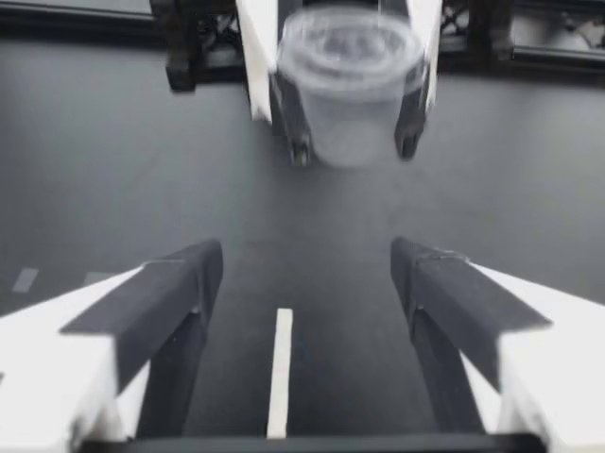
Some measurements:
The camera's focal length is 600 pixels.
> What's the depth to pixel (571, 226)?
427 millimetres
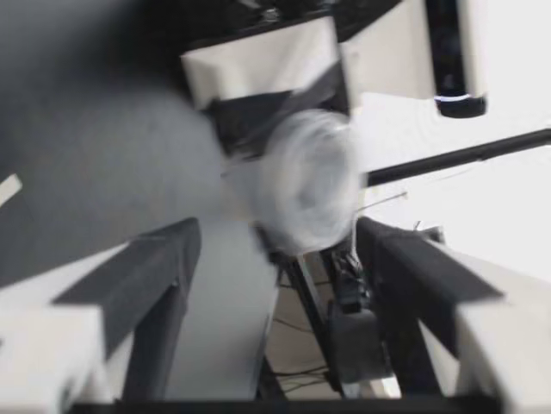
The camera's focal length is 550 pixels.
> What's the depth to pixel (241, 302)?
546 millimetres
